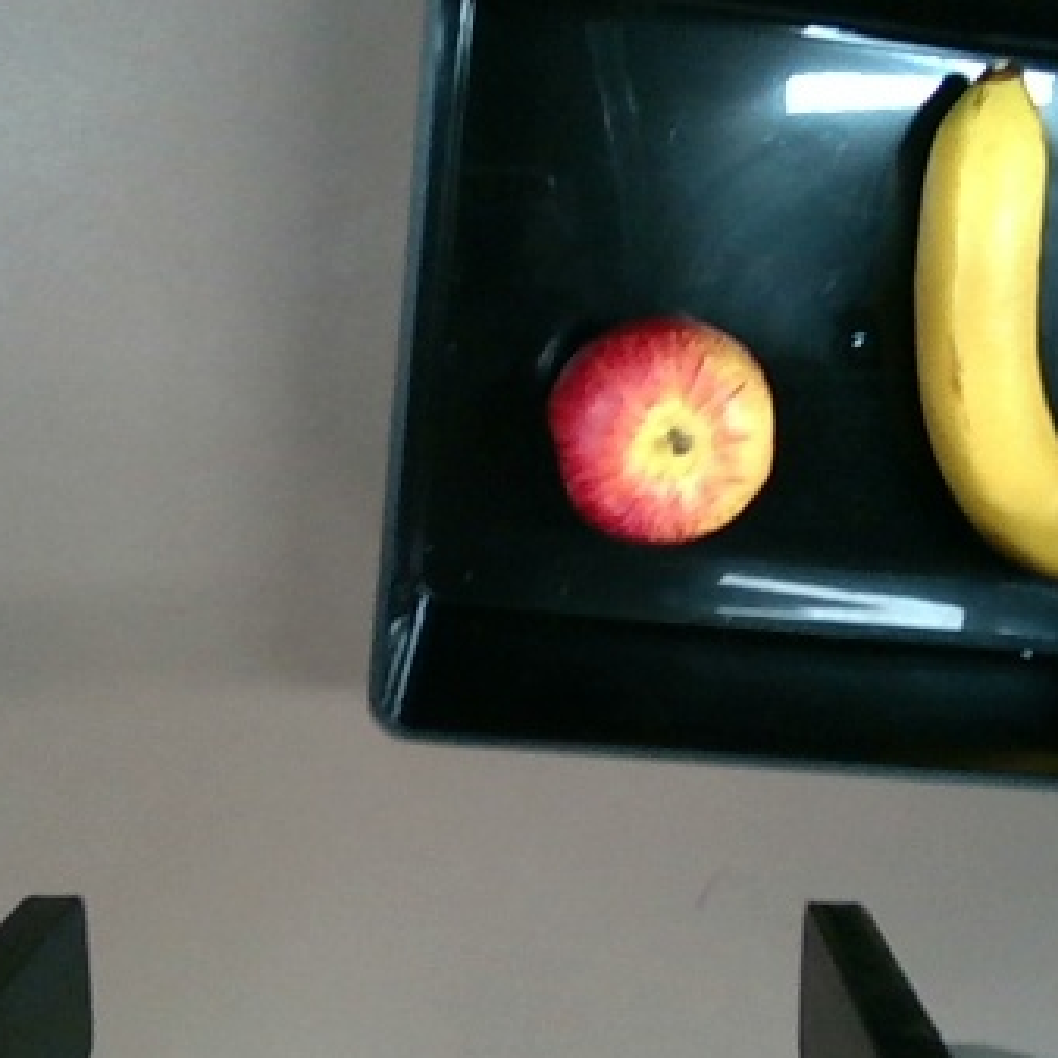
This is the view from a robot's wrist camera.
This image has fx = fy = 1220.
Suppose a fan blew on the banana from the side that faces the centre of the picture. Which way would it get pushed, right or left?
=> right
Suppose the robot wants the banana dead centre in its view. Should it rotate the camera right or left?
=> right
